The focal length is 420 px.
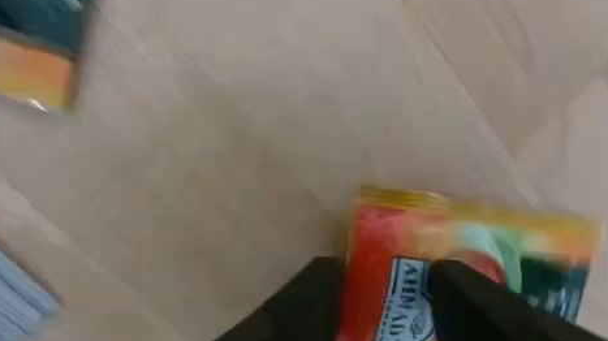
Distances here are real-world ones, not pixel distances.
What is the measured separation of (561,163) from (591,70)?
0.023m

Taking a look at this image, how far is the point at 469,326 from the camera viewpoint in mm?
74

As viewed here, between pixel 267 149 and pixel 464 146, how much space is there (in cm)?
4.5

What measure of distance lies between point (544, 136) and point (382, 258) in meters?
0.049

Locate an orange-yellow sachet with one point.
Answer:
(495, 272)

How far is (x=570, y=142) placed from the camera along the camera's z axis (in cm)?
9.7

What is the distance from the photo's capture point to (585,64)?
3.69 inches

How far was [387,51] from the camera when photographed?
8.9 cm

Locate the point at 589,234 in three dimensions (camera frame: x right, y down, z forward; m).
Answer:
(0.075, 0.017, 0.103)

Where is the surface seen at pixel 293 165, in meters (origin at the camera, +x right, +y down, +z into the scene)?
(-0.002, -0.001, 0.091)

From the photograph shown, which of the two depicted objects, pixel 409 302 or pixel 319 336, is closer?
pixel 319 336

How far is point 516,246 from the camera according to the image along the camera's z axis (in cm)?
9.4

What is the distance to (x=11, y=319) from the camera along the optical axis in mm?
89

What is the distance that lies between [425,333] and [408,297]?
11 mm

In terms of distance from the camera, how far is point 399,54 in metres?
0.089

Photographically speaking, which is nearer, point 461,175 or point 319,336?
point 319,336

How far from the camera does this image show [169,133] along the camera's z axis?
0.285 ft
